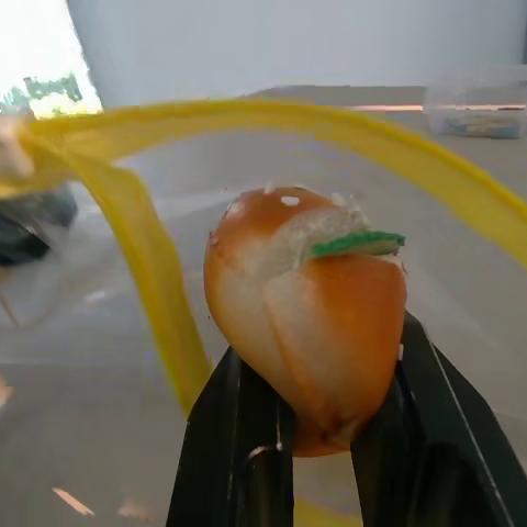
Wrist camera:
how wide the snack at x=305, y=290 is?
2.9 cm.
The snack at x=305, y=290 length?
4.3 cm.
